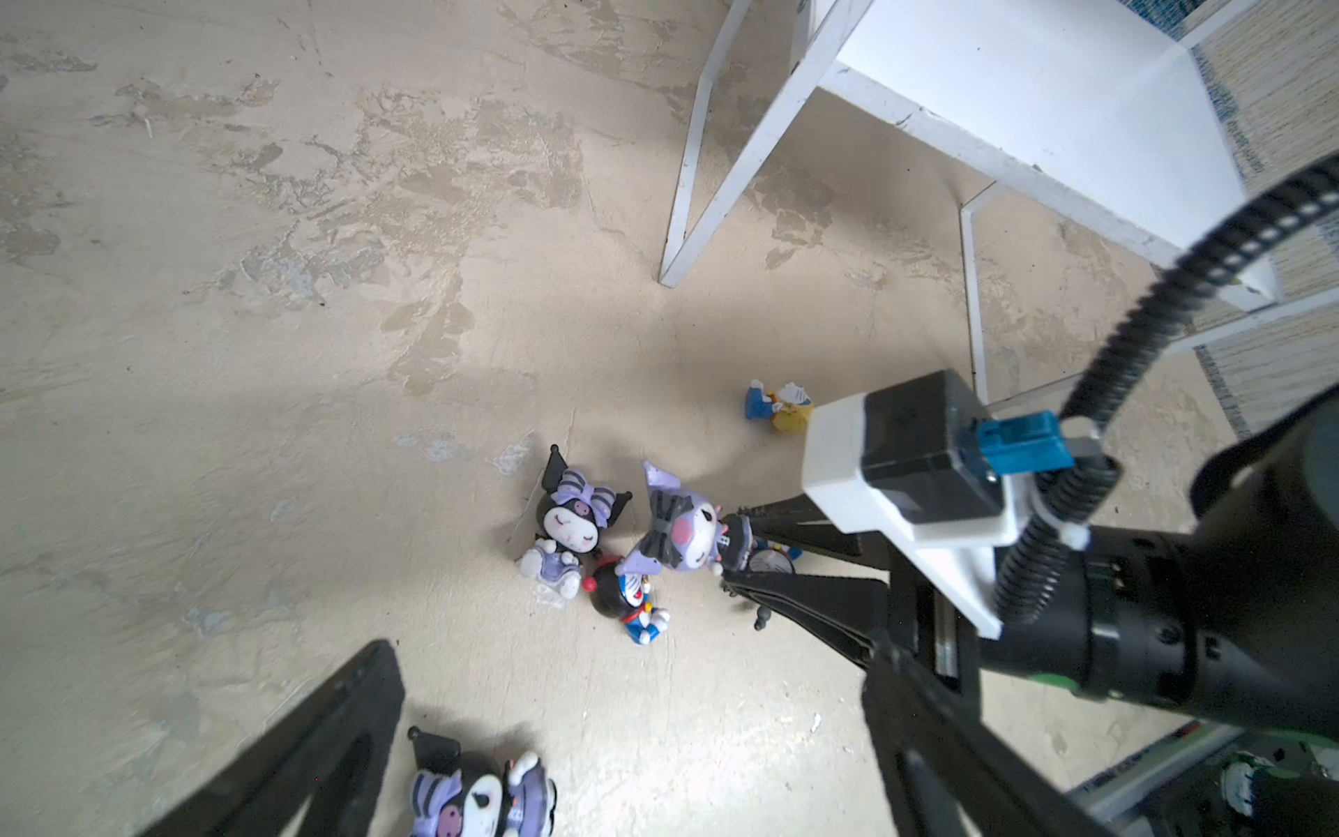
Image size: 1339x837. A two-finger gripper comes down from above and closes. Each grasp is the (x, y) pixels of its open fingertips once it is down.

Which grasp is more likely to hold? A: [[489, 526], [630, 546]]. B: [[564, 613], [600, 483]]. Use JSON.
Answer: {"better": "B", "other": "blocked"}

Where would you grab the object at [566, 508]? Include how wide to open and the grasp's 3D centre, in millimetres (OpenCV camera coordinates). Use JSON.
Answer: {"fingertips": [[520, 610], [588, 451]], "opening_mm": 84, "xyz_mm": [-46, 60, 248]}

